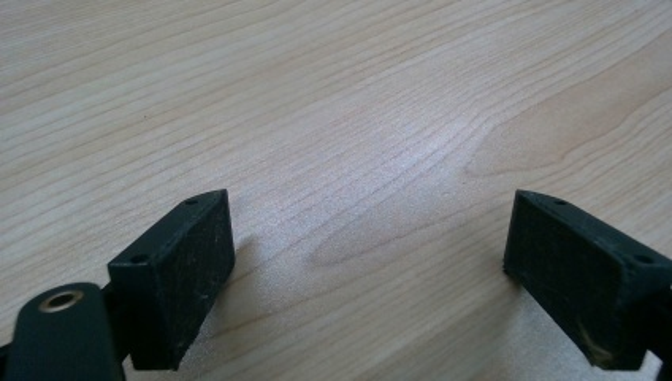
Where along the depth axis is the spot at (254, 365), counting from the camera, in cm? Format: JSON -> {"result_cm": 9.0}
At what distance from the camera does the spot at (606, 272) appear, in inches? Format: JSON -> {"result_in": 2.5}
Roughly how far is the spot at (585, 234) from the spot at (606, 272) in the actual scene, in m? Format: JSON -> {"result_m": 0.008}
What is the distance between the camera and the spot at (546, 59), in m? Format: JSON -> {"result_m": 0.142}
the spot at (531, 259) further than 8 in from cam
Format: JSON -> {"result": false}
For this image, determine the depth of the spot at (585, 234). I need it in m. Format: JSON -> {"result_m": 0.067}
